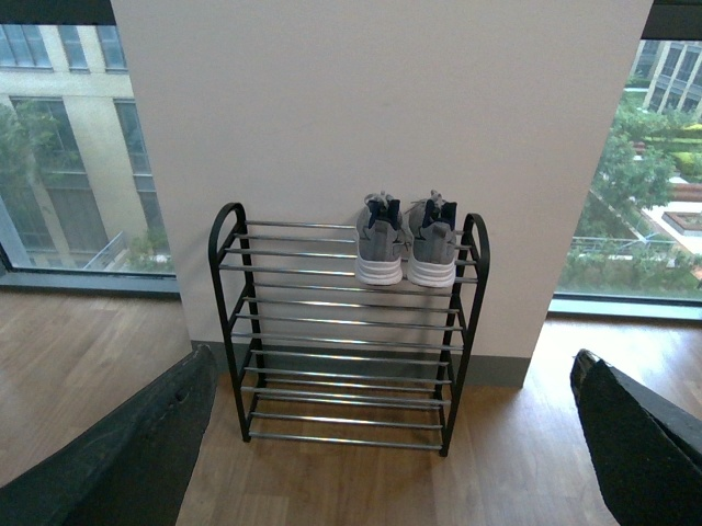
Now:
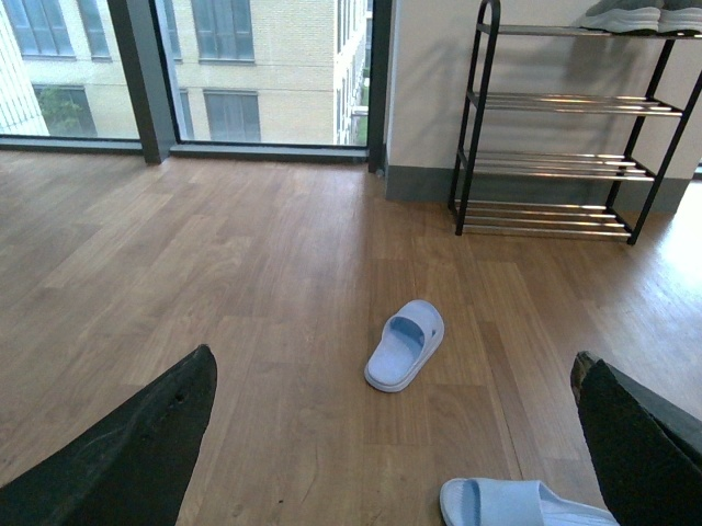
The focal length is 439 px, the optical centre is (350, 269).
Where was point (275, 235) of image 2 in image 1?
hidden
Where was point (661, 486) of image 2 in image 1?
on the gripper
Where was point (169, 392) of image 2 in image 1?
on the gripper
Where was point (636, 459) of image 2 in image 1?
on the gripper
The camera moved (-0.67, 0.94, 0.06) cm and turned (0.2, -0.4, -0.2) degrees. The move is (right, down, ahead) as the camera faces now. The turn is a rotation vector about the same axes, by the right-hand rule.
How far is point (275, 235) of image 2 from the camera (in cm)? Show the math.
In image 1: hidden, so can't triangulate
Depth ≈ 119.0 cm
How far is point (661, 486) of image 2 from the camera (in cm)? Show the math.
In image 1: it moves with the camera, so can't triangulate
Depth ≈ 7.3 cm
